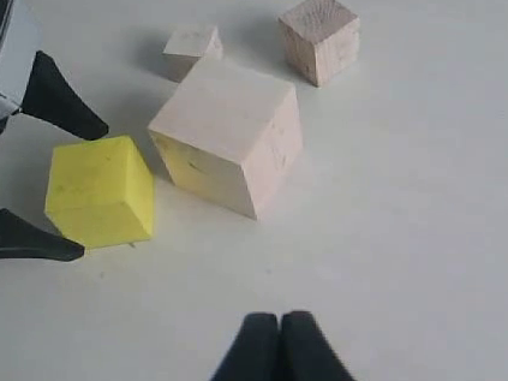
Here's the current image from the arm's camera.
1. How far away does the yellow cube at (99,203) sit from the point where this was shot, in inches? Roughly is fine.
16
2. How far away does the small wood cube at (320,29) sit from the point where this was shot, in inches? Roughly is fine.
20
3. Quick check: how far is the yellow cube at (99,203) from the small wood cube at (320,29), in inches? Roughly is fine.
9
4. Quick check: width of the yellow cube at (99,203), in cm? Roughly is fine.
8
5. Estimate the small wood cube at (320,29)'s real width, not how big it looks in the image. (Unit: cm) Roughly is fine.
7
